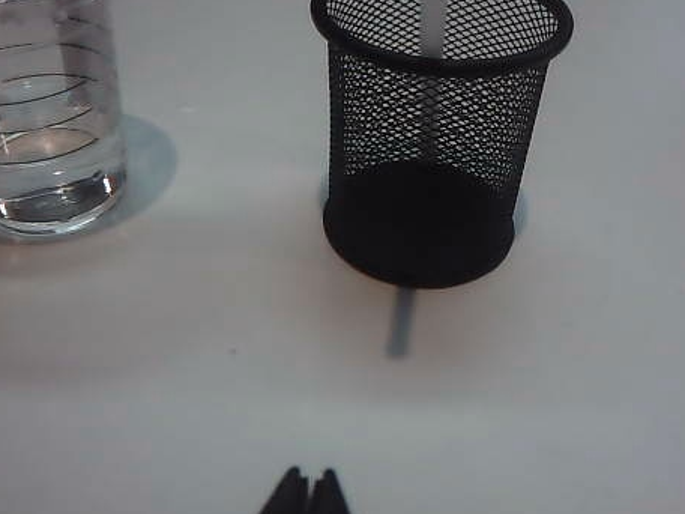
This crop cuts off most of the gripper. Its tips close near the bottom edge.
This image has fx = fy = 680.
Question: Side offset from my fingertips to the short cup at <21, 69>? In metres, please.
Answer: left 0.113 m

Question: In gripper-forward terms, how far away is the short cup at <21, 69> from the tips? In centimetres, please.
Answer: 15.9 cm

